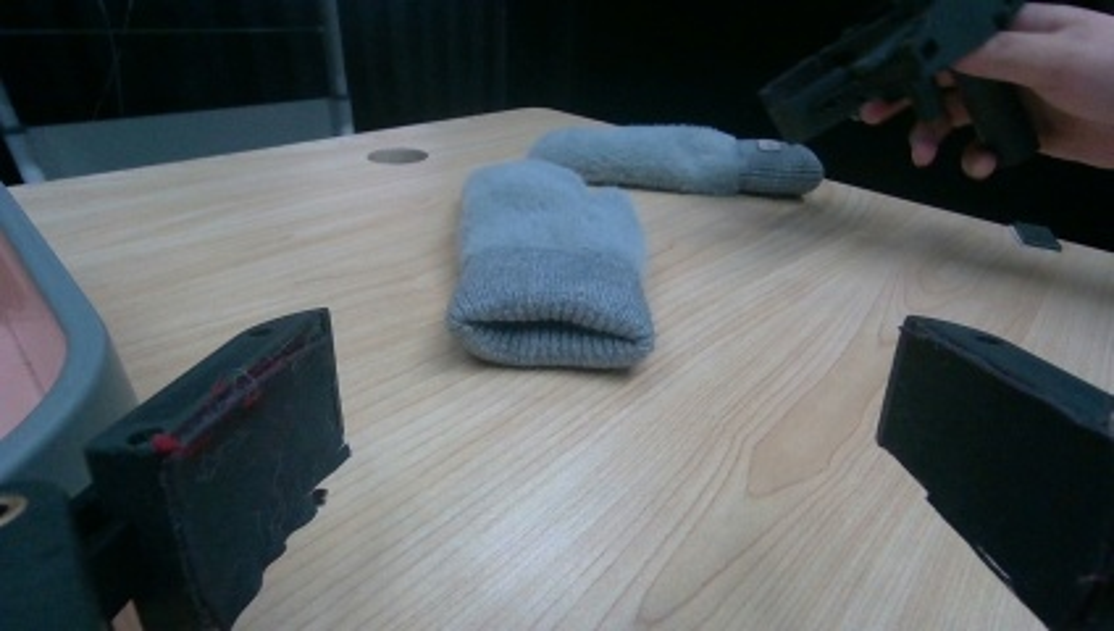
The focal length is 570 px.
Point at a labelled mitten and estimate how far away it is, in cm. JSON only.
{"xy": [547, 308], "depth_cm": 21.7}
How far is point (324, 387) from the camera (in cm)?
8.4
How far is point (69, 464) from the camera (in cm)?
6.9
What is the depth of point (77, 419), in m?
0.070
